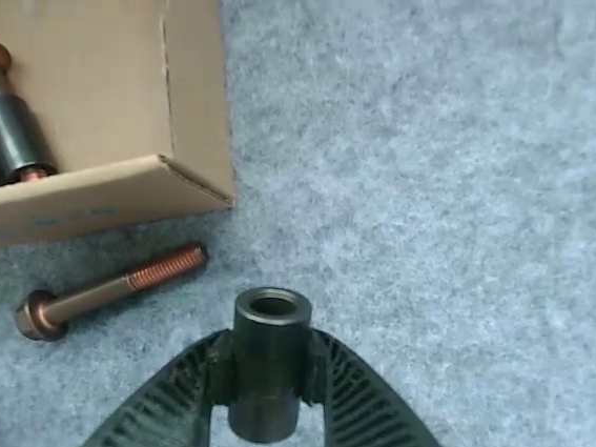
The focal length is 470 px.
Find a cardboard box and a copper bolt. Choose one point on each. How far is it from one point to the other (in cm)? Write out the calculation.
Cardboard box: pixel (120, 78), depth ≈ 19.3 cm
Copper bolt: pixel (42, 316), depth ≈ 17.7 cm
Gap in the image plane ≈ 9.7 cm
Depth gap = 19.3 - 17.7 = 1.6 cm
Straight-line distance = √(gap in the image plane² + depth gap²) = √(9.7² + 1.6²) = 9.8 cm
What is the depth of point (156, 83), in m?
0.189
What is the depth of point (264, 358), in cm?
10.7
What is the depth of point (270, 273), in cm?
17.1
